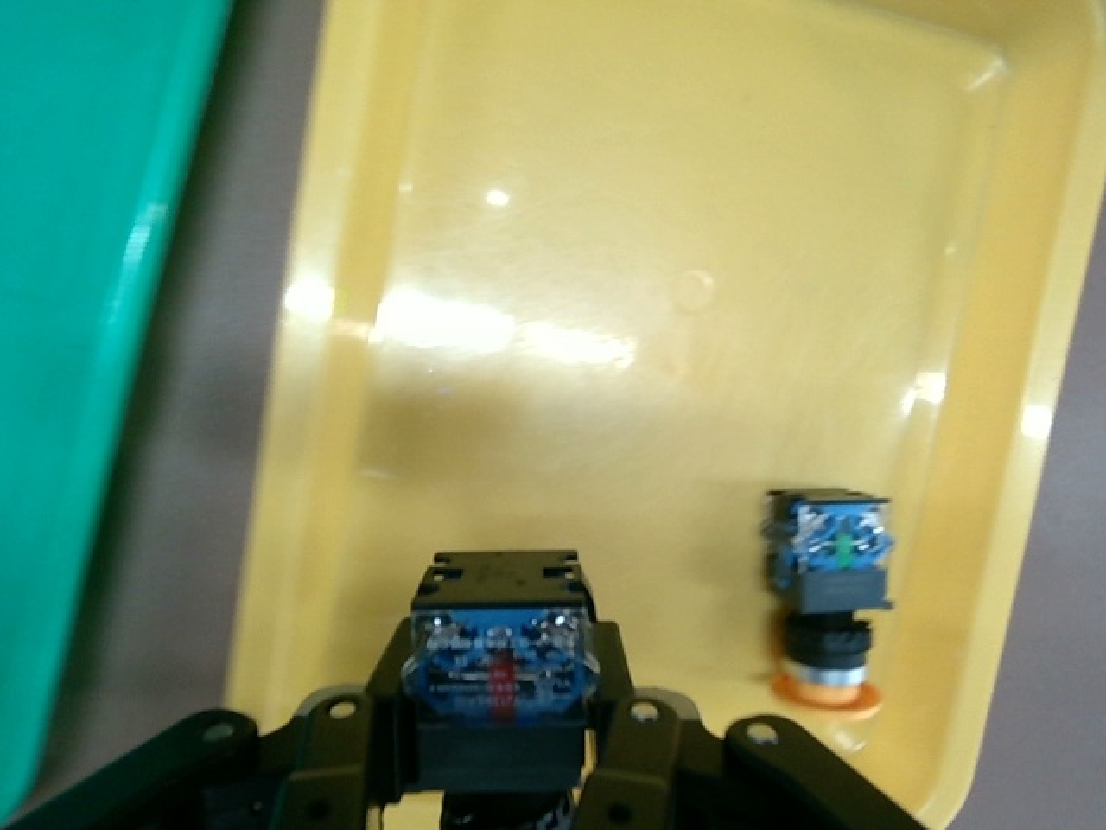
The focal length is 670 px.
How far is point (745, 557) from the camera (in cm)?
25.5
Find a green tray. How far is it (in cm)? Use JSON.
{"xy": [106, 82], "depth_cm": 20.9}
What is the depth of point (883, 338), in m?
0.257
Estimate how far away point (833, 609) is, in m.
0.230
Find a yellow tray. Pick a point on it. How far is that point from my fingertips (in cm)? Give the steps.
Where the fingertips would meet: at (513, 661), depth ≈ 16.4 cm
Yellow tray: at (643, 263), depth ≈ 24.0 cm
Ahead = object depth - fingertip depth = 24.0 - 16.4 = 7.6 cm
Right of the fingertips ≈ 4.2 cm
Down from the fingertips ≈ -11.5 cm
Straight-line distance = √(ahead² + right² + down²) = √(7.6² + 4.2² + (-11.5)²) = 14.4 cm
